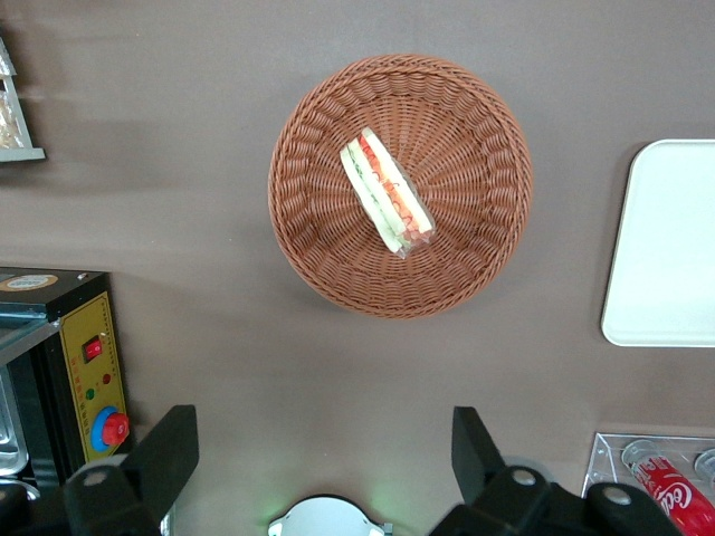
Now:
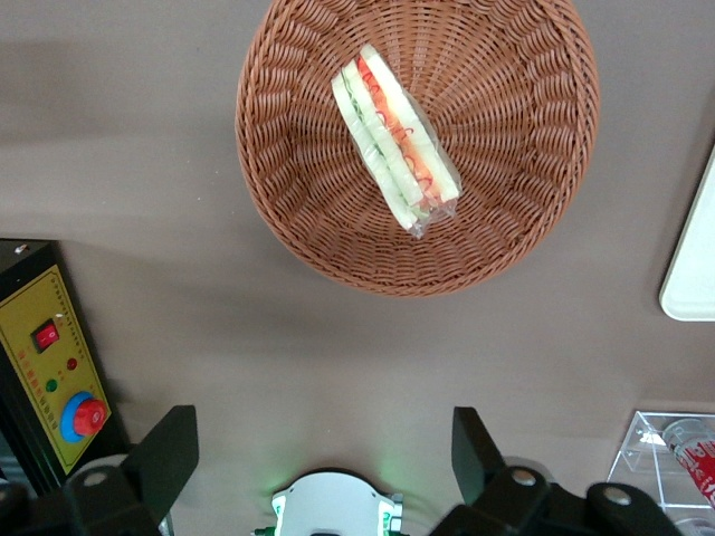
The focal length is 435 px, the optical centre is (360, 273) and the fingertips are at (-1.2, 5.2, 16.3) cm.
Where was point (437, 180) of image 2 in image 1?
[416, 217]
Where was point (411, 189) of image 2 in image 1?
[397, 224]
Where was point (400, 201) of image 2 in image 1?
[389, 232]
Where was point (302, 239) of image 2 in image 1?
[312, 270]
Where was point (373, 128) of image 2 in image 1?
[370, 184]
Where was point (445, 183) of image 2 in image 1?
[421, 219]
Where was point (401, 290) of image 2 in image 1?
[390, 313]
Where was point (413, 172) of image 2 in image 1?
[399, 212]
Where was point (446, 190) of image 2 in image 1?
[422, 224]
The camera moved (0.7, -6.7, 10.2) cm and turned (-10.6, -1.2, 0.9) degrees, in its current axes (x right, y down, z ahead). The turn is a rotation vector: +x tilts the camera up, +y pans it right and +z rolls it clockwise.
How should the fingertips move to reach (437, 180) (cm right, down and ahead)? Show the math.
Same point in image 1: (416, 217)
Lens distortion: small
Without the rotation = (416, 217) rotated by (10.6, 1.2, -0.9) degrees = (426, 131)
Shift in y = 131 − 180 = -49 px
Pixels from centre = 131 − 273 = -142 px
Depth = (focal length × move down − pixels from centre × move ahead) ÷ shift = (435 × (-6.7) − (-142) × 10.2) ÷ (-49) = (-2914.5 − (-1448.4)) ÷ (-49) = -1466.1 ÷ (-49) = 29.9 cm
Right of the camera = (x − centre x) × depth ÷ focal length = (437 − 360) × 29.9 ÷ 435 = 5.3 cm
Down from the camera = (y − centre y) × depth ÷ focal length = (180 − 273) × 29.9 ÷ 435 = -6.4 cm
From the fingertips = (right, down, depth) − fingertips = (5.3, -6.4, 29.9) − (-1.2, 5.2, 16.3) = (6.5, -11.6, 13.6) cm
Is that point where the fingertips would close? no
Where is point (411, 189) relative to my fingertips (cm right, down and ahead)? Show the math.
Same point in image 1: (397, 224)
Lens distortion: small
Without the rotation = (397, 224) rotated by (10.6, 1.2, -0.9) degrees = (406, 139)
Shift in y = 139 − 189 = -50 px
Pixels from centre = 139 − 273 = -134 px
Depth = (focal length × move down − pixels from centre × move ahead) ÷ shift = (435 × (-6.7) − (-134) × 10.2) ÷ (-50) = (-2914.5 − (-1366.8)) ÷ (-50) = -1547.7 ÷ (-50) = 31.0 cm
Right of the camera = (x − centre x) × depth ÷ focal length = (411 − 360) × 31.0 ÷ 435 = 3.6 cm
Down from the camera = (y − centre y) × depth ÷ focal length = (189 − 273) × 31.0 ÷ 435 = -6.0 cm
From the fingertips = (right, down, depth) − fingertips = (3.6, -6.0, 31.0) − (-1.2, 5.2, 16.3) = (4.8, -11.2, 14.7) cm
Is that point where the fingertips would close? no
